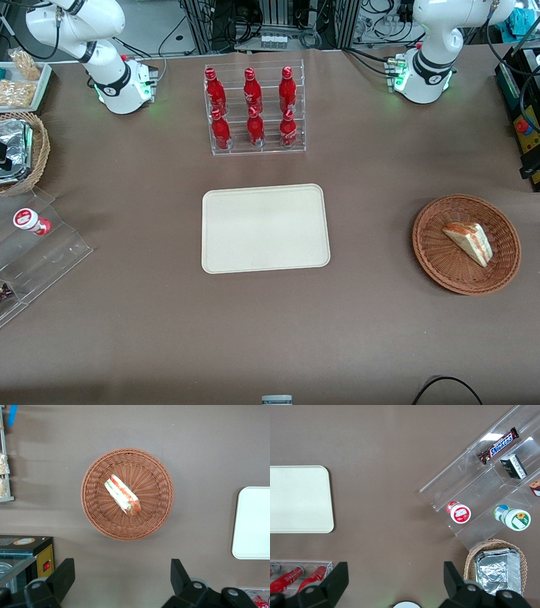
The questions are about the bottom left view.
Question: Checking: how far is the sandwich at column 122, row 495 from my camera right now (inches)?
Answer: I'd estimate 18 in.

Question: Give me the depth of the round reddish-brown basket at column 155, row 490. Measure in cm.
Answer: 55 cm from the camera.

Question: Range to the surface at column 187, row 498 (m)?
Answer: The depth is 0.57 m.

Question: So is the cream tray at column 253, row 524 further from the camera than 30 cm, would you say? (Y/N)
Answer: Y

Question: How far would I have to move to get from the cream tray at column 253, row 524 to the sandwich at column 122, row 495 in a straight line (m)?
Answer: About 0.48 m.

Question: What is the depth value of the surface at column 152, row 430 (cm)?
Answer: The depth is 53 cm.

